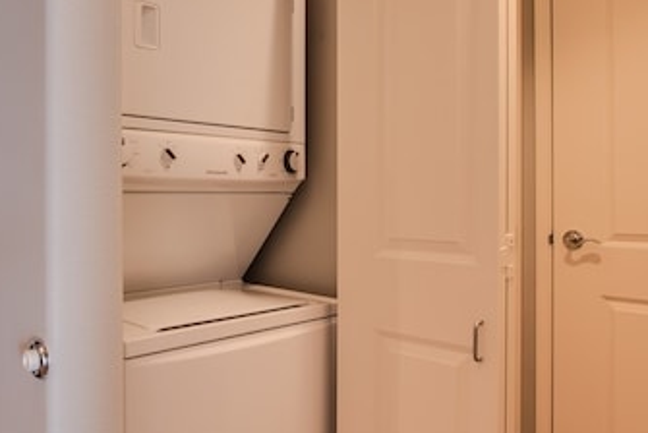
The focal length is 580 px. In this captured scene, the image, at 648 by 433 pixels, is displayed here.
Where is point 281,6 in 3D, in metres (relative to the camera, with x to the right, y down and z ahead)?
(-0.14, -0.63, 1.73)

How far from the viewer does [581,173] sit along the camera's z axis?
8.16ft

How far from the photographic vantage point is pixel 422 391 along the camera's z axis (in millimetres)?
1471

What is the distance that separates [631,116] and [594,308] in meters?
0.74

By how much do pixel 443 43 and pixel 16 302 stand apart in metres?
1.09

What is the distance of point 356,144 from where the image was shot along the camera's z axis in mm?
1565

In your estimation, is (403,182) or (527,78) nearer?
(403,182)

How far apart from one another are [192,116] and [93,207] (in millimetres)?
653

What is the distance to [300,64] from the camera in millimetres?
1792

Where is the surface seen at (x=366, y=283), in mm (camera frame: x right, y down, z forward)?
(100, 174, 1561)

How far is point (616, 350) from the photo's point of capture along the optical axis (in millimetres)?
2431

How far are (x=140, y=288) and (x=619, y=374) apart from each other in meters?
1.86

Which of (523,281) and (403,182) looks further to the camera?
(523,281)

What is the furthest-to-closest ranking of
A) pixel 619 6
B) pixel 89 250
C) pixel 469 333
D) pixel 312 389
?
pixel 619 6 > pixel 312 389 > pixel 469 333 > pixel 89 250

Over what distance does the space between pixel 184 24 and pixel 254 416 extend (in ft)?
3.33

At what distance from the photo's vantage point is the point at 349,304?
1.59m

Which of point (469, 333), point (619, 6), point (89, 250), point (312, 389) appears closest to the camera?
point (89, 250)

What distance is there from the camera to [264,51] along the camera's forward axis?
169cm

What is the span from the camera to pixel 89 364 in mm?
911

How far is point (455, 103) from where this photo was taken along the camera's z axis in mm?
1406

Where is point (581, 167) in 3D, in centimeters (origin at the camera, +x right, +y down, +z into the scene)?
(99, -20, 249)

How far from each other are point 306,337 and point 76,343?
794 millimetres

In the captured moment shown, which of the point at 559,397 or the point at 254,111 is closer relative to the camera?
the point at 254,111
